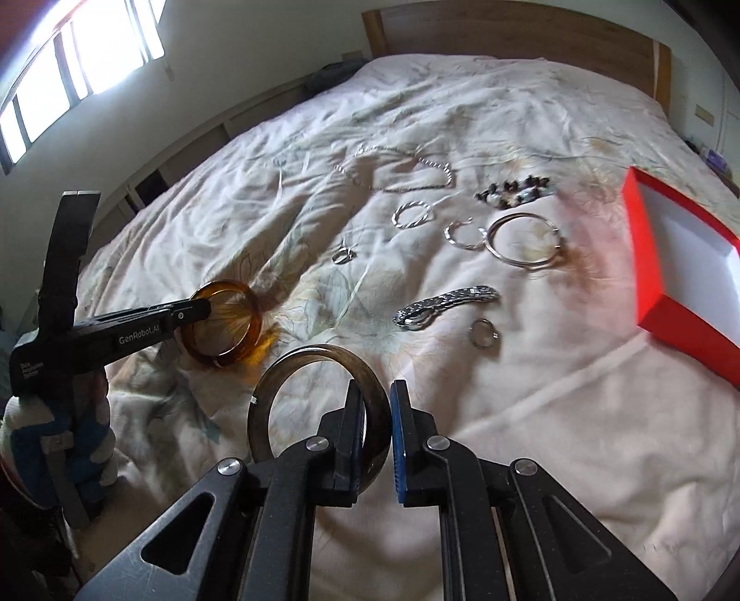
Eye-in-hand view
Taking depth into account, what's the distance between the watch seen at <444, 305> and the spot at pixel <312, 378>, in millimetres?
103 mm
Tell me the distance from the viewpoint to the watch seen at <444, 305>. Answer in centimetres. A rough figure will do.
20 cm
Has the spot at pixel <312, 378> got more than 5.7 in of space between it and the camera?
yep
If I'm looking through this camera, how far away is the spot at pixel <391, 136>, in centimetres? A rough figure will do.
35 cm
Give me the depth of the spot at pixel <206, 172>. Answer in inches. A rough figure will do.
21 in
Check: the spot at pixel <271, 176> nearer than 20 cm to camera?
nope
